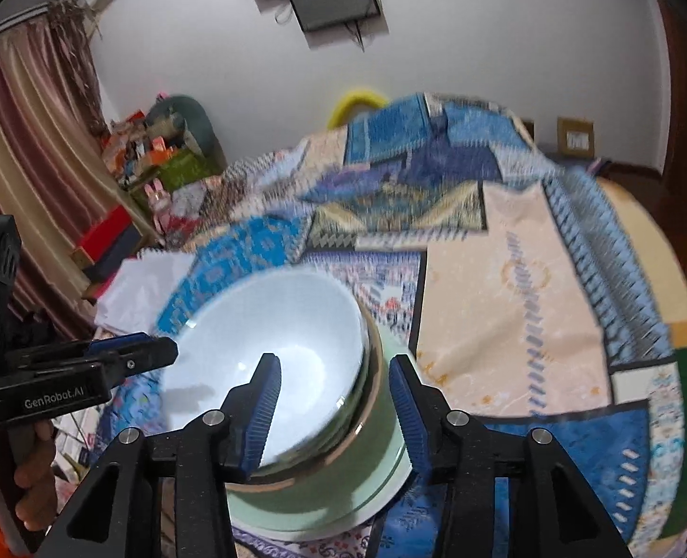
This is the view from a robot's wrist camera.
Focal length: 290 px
Of the point at (245, 188) and the point at (336, 270), the one with the larger depth is the point at (245, 188).
From the point at (310, 228) to the point at (329, 287) it is 252 millimeters.
Looking through the camera, the point at (310, 228) is about 422 millimeters away.
The camera depth at the point at (475, 130) is 590 millimeters.
The point at (334, 205) sits 421 millimeters from the camera.
The z-distance from the camera to the point at (329, 287) is 186 millimeters.
Looking through the camera, the point at (153, 313) is about 667 millimeters away.
A straight line from the point at (153, 313) to the point at (475, 130) would be 946 millimeters long.
